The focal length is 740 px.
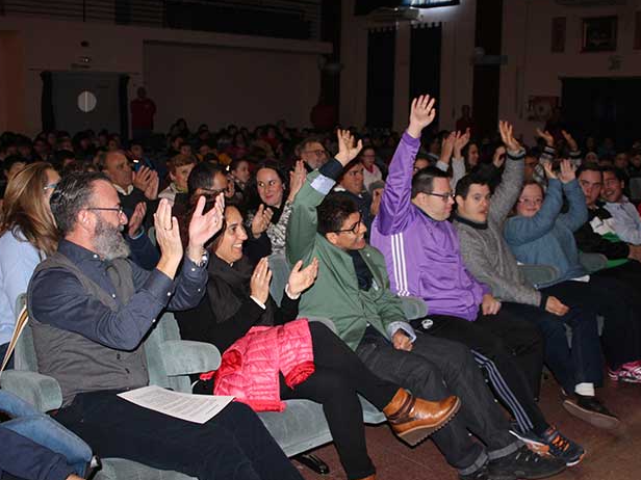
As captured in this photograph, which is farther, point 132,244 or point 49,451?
point 132,244

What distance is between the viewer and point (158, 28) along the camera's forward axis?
1503 cm

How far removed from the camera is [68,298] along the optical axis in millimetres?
2486

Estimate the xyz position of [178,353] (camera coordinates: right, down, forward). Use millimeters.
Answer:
(-545, 437, 2845)

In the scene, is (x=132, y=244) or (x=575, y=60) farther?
(x=575, y=60)

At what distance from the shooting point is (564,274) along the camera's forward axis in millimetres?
4703

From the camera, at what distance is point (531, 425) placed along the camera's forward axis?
3.52 metres

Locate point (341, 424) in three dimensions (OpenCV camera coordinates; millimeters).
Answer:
(84, 724, 2895)

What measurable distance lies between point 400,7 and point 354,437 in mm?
14662

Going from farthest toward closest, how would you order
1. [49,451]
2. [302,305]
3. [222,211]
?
[302,305], [222,211], [49,451]

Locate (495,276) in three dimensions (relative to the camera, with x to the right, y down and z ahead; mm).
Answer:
(994, 209, 4166)

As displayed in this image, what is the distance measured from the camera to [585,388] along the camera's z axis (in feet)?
13.5

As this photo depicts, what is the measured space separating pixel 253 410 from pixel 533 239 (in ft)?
8.23

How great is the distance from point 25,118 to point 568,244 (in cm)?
1191

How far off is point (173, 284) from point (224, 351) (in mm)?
619

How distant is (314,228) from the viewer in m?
3.42

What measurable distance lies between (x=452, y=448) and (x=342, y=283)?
2.92 ft

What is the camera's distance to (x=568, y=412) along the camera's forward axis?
4167mm

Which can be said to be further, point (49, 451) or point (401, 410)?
point (401, 410)

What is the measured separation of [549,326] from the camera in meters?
4.12

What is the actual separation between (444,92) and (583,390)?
13.4 metres

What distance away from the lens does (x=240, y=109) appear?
60.1ft

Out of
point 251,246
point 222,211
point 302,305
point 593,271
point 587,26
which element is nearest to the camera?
point 222,211
